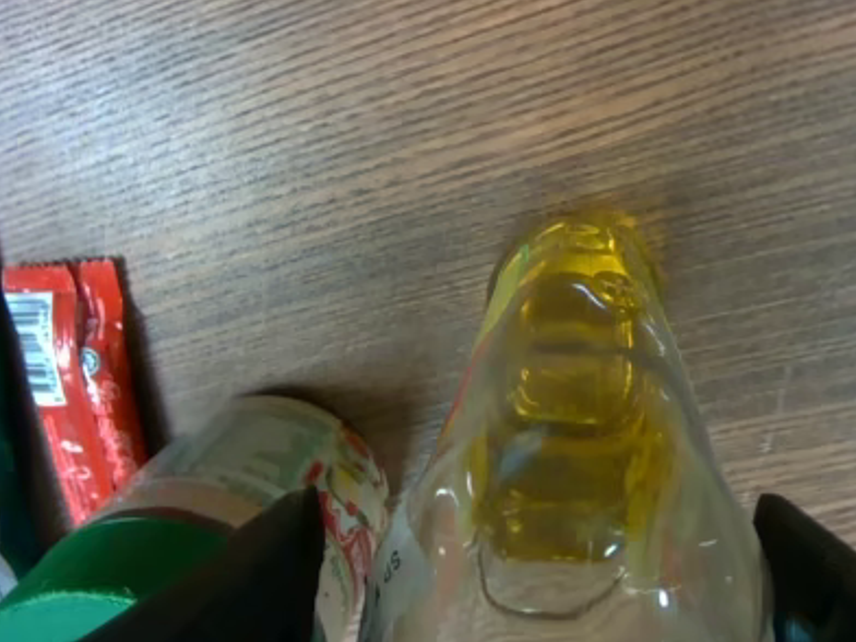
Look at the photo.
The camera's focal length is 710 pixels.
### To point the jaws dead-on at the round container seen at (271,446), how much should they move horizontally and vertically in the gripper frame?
Left: 7 centimetres, down: 4 centimetres.

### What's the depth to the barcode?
About 20 centimetres.

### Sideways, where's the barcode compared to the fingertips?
Left: 14 centimetres.

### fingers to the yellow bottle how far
About 2 centimetres.

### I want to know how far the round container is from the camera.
About 18 centimetres.

